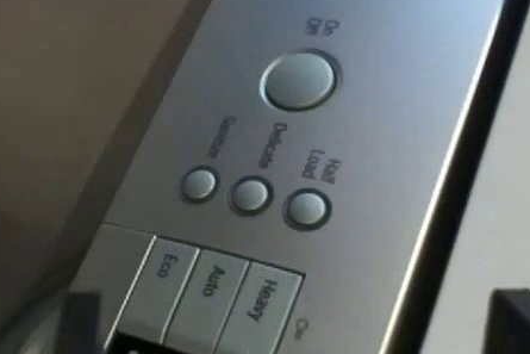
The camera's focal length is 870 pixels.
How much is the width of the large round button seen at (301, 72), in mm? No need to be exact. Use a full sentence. The large round button seen at (301, 72) has a width of 22 millimeters.
